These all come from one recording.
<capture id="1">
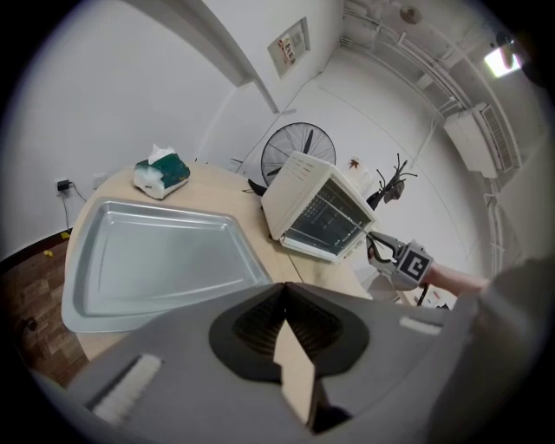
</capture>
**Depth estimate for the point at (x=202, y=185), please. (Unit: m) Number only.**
0.405

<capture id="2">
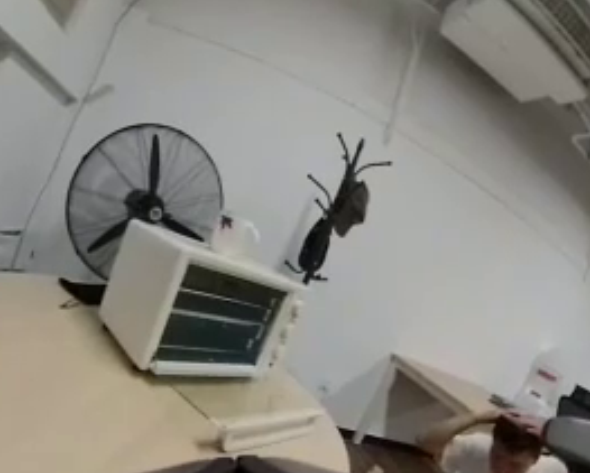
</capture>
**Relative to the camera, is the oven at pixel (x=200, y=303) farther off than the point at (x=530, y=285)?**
no

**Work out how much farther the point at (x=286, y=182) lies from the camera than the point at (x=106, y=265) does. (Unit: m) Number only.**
0.684

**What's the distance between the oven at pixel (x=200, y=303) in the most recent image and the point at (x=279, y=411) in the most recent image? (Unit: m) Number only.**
0.307

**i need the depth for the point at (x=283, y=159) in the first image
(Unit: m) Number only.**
1.167

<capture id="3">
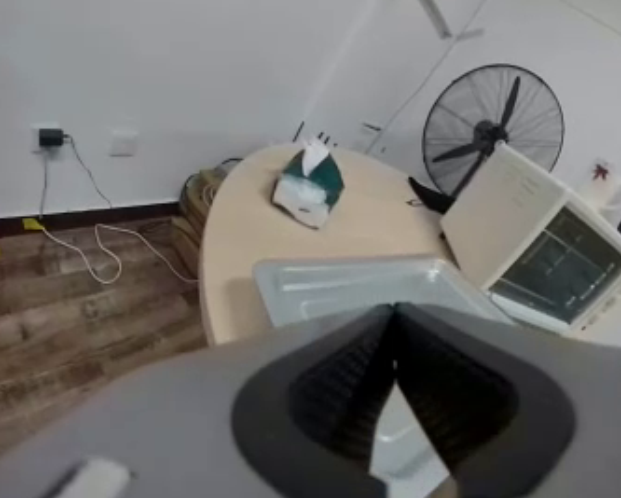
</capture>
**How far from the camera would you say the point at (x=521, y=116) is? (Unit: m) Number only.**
0.979

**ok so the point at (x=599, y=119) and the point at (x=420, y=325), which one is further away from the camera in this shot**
point at (x=599, y=119)

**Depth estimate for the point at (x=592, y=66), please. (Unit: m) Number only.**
0.861

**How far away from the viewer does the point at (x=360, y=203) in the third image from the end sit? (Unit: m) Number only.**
0.382

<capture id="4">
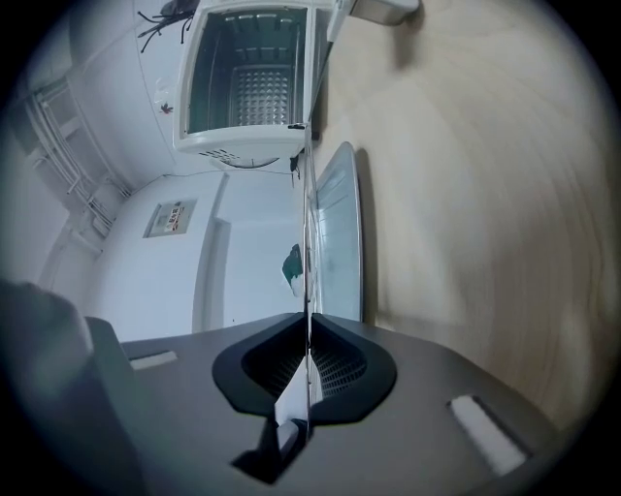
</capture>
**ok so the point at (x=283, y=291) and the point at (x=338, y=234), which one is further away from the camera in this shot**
point at (x=283, y=291)

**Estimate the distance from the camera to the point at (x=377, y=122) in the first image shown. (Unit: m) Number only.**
1.207

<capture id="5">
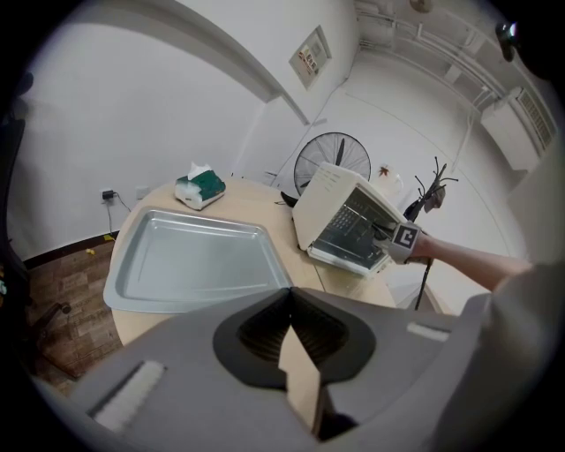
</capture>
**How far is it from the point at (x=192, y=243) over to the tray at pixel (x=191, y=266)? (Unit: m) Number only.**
0.056

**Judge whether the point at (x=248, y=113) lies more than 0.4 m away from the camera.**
yes

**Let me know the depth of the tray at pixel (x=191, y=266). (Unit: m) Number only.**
0.198

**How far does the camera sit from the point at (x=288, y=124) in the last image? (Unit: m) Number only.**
1.256

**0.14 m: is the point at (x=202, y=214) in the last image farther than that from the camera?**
yes

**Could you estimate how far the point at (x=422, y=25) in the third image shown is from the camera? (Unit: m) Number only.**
1.118

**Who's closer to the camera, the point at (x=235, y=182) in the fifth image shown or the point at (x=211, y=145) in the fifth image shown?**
point at (x=235, y=182) in the fifth image shown

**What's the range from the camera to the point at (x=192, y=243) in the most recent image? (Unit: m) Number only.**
0.235

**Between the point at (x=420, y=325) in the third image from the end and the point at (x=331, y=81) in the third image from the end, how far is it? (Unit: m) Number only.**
1.378

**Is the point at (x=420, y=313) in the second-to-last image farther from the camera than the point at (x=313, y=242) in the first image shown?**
no

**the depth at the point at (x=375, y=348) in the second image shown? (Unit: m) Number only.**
2.315

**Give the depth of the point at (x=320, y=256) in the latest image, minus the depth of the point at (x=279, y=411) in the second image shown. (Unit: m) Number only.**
-0.316

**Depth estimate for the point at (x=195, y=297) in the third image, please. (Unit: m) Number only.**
1.072

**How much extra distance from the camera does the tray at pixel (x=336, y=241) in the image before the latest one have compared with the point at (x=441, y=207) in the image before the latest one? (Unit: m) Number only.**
0.125

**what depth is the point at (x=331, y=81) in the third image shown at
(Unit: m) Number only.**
1.195

